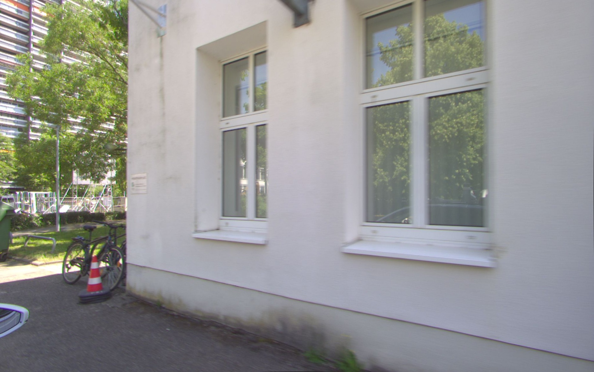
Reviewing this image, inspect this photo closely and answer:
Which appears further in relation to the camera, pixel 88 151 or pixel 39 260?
pixel 88 151

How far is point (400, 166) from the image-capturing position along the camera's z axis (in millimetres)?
3341

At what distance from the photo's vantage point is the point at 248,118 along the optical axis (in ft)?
12.7

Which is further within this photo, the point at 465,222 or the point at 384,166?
the point at 384,166

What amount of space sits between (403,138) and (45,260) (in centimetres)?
804

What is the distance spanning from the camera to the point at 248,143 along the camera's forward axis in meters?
3.89

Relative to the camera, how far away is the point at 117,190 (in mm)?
61191

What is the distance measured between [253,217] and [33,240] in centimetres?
994

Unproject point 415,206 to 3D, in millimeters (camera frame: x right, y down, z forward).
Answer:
(1262, 151, 3233)

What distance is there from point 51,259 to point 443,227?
27.1 feet

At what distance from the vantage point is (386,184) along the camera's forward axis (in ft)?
11.3

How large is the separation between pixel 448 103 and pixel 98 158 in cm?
1967

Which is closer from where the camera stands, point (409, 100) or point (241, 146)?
point (409, 100)

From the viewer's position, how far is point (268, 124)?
358 cm

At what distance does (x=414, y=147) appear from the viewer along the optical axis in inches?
111

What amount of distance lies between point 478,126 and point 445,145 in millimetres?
328

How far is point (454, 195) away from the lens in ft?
9.83

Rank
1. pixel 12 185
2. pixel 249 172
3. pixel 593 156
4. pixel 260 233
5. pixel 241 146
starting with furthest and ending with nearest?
pixel 12 185
pixel 241 146
pixel 249 172
pixel 260 233
pixel 593 156

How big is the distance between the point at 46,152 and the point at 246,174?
17497 mm

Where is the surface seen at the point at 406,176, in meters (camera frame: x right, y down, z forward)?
(1.15, -0.16, 3.21)

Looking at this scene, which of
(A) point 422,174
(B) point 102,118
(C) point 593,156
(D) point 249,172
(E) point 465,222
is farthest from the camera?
(B) point 102,118

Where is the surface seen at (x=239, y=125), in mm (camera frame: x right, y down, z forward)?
(-760, -833, 3981)

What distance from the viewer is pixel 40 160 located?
1621 cm
